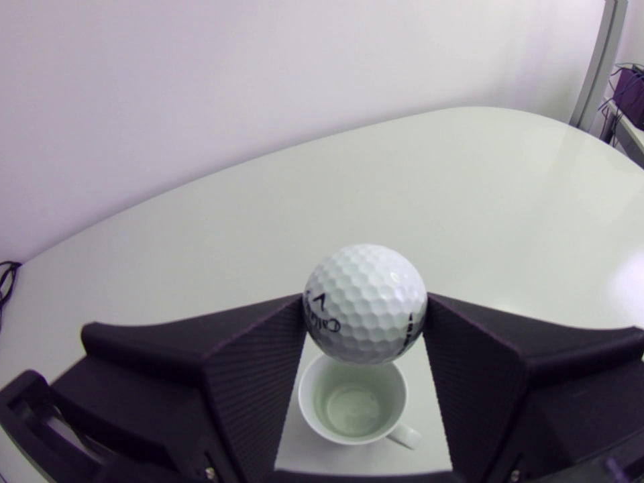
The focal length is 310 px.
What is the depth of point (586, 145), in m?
0.652
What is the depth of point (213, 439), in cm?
4.8
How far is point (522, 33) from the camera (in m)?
0.678
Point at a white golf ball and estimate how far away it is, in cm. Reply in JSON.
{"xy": [366, 304], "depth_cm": 10.8}
